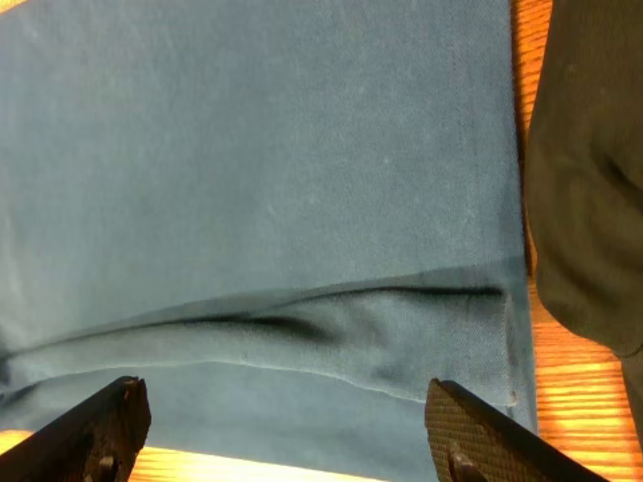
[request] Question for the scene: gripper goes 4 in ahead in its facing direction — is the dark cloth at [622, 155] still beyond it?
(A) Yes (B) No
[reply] (B) No
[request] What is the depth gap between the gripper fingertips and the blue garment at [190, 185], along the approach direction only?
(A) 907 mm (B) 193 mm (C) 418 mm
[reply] (B) 193 mm
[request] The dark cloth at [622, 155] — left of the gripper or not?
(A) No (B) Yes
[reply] (A) No
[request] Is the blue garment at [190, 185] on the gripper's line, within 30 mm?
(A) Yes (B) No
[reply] (B) No
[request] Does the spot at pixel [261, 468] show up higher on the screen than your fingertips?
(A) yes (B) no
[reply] (B) no
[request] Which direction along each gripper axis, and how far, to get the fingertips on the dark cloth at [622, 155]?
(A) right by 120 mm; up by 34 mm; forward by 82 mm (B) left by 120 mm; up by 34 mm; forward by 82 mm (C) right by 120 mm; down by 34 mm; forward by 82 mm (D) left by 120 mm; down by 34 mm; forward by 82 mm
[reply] (A) right by 120 mm; up by 34 mm; forward by 82 mm
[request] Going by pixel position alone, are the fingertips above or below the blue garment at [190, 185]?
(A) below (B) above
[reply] (A) below
